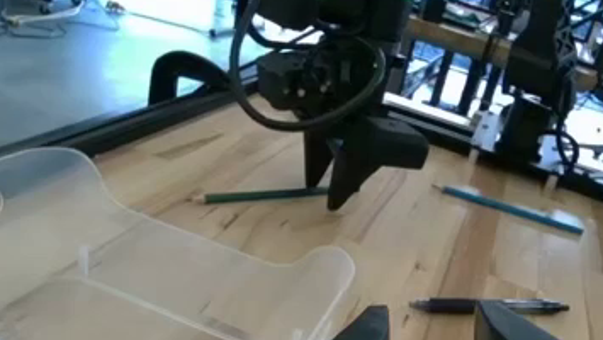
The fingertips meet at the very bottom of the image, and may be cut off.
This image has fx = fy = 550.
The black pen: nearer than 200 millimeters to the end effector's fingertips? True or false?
false
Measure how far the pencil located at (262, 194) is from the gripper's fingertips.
around 410 millimeters
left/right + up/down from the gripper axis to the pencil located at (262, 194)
left by 117 millimeters, down by 83 millimeters
